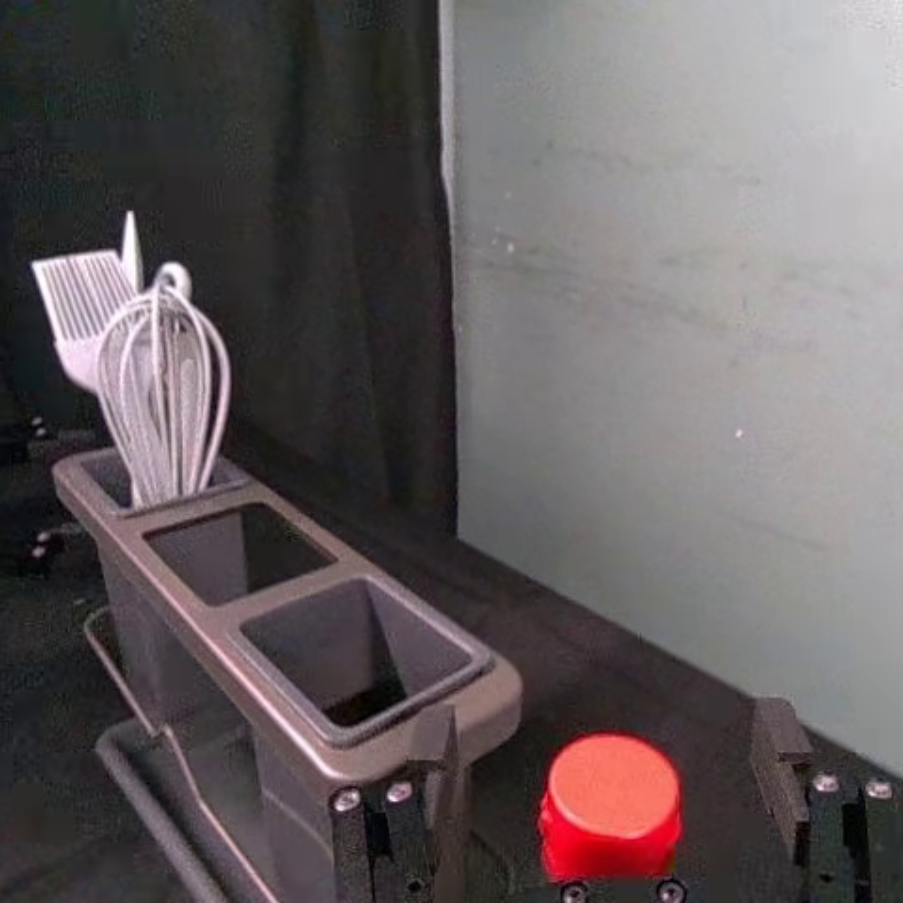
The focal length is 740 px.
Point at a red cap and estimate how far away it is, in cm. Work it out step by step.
Location: (612, 804)
Endpoints: (543, 809), (678, 803)
Apparent span = √((678 − 543)² + (809 − 803)²) = 135 px
Physical span ≈ 2.9 cm
Distance from the camera = focal length × physical span ÷ apparent span = 740 × 2.9 ÷ 135 = 15.9 cm
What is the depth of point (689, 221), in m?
0.71
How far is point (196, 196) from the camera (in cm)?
79.9
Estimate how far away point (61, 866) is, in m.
0.32
